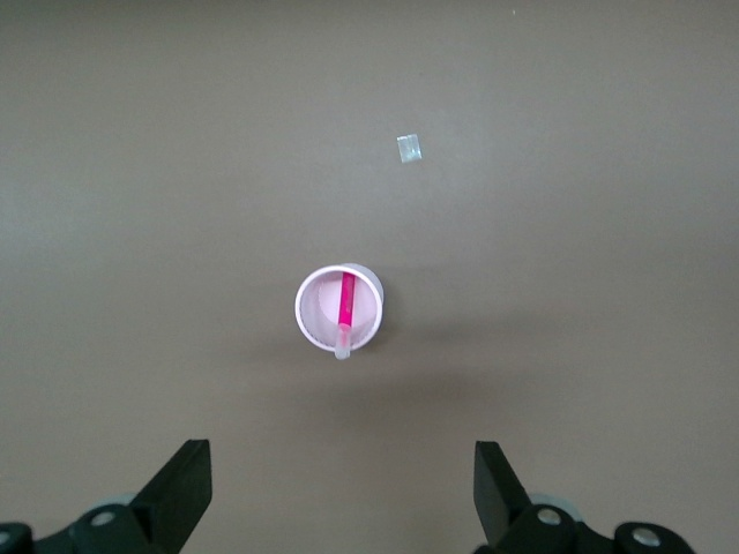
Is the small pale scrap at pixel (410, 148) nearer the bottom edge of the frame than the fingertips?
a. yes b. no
b
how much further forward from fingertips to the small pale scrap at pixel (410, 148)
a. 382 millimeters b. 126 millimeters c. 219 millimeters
a
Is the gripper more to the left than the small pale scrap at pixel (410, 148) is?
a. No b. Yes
b
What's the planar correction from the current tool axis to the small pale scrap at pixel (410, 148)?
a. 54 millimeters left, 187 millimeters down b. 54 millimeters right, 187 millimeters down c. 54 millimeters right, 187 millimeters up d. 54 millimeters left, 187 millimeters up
c
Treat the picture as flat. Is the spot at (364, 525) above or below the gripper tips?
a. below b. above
a
